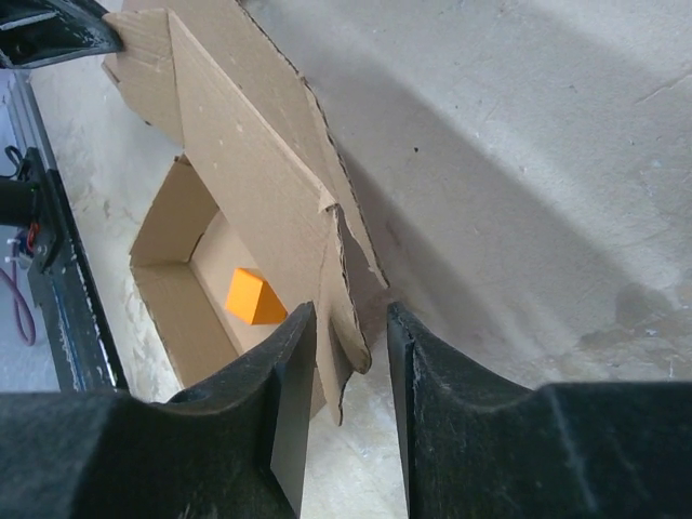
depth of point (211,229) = 13.5in
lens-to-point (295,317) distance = 4.9in
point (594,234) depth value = 7.0in
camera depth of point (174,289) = 13.0in
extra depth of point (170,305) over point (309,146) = 6.3in
